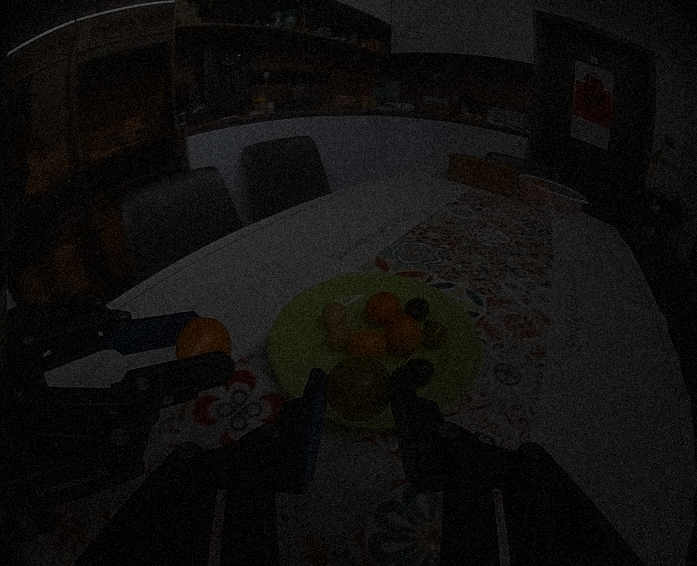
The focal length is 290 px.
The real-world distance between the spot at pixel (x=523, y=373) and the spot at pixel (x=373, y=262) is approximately 27.9cm.
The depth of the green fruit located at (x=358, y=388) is 10.7cm.
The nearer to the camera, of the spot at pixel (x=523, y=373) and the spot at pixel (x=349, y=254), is the spot at pixel (x=523, y=373).
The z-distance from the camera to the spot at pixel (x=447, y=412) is 23.1cm.
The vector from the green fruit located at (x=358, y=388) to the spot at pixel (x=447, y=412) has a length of 16.9cm.
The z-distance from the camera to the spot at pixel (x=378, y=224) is 59.2cm.
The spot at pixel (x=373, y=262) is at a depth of 45.6cm.
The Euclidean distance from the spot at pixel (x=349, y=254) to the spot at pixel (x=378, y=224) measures 14.7cm.
